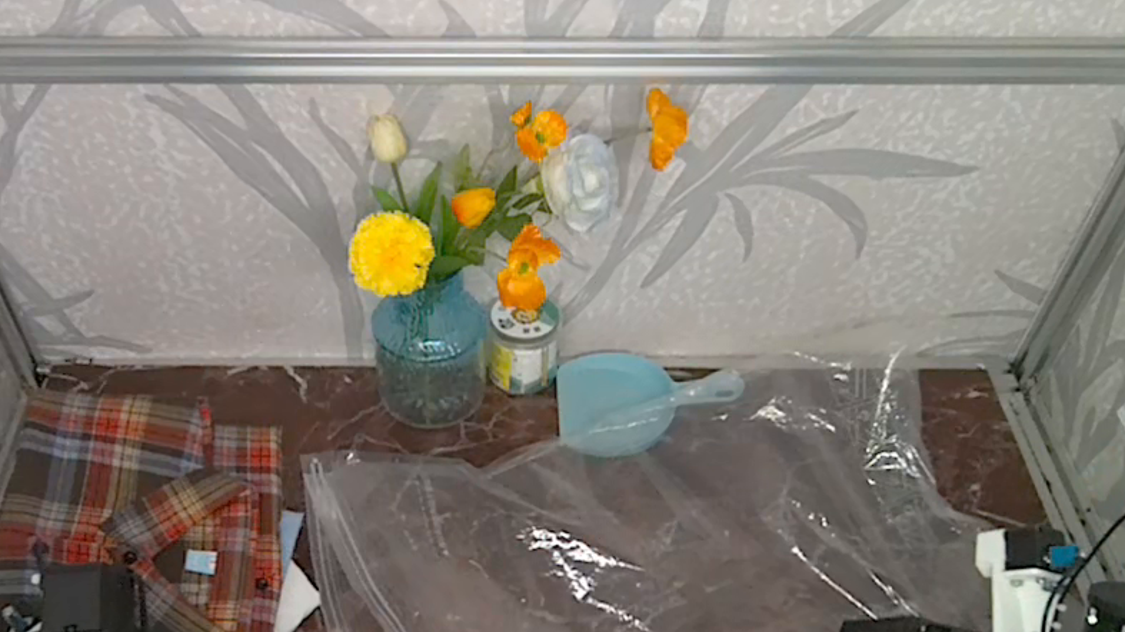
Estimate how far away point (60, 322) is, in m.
1.228
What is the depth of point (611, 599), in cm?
100.5
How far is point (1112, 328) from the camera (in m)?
1.138
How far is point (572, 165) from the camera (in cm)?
90.3
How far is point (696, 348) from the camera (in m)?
1.268
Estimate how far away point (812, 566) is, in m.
1.048
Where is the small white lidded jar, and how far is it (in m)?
(521, 345), 1.162 m
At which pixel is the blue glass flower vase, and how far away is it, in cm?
(430, 336), 111.1 cm
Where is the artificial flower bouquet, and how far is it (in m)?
(668, 126), 0.952 m
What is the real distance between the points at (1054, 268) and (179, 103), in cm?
95.1
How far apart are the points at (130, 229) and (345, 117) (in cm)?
27.2
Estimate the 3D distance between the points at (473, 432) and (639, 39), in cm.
44.2
